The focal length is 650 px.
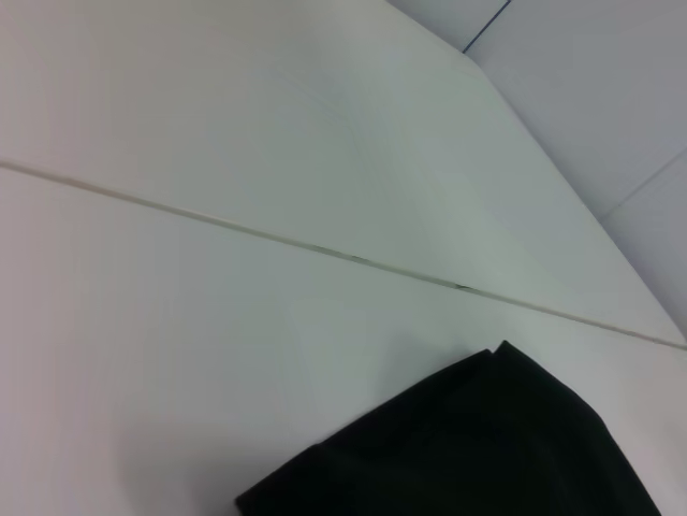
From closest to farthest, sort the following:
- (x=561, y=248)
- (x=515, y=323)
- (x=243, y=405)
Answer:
(x=243, y=405) < (x=515, y=323) < (x=561, y=248)

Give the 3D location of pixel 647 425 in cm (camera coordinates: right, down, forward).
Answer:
(24.8, 13.0, 52.6)

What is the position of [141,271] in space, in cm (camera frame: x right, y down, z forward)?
(-8.1, 0.4, 27.2)

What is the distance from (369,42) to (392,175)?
0.281 metres

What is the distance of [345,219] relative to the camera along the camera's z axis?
16.54 inches

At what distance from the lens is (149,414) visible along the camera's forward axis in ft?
0.754

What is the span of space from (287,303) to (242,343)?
0.045 m

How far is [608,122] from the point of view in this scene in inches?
35.57

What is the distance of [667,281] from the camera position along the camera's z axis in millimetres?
821

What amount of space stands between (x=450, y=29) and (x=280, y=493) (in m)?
0.946

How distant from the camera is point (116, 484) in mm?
205

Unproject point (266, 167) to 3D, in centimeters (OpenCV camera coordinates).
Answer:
(-4.2, -5.8, 39.9)

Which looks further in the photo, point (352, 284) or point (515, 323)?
point (515, 323)

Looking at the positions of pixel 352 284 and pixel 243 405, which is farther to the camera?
pixel 352 284

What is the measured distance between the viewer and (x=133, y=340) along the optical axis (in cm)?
24.6

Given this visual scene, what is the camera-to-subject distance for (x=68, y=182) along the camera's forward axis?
0.917 feet

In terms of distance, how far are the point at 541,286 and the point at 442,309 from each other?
187 millimetres

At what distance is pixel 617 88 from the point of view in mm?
900

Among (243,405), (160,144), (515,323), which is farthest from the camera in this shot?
(515,323)

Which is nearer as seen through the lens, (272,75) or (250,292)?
(250,292)

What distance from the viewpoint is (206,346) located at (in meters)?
0.268

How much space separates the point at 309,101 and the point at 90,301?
311 millimetres

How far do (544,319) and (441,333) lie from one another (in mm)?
165
